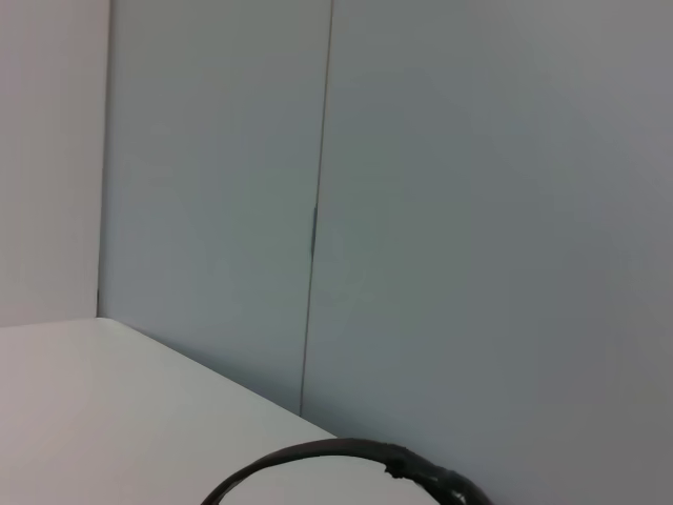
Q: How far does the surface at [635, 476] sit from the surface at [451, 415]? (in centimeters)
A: around 14.4 cm
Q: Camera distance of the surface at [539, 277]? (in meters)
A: around 0.454 m
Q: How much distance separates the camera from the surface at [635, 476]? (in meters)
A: around 0.414 m
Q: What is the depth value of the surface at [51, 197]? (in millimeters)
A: around 791 mm
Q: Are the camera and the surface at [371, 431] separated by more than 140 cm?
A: no
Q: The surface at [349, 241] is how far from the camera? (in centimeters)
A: around 57.9 cm
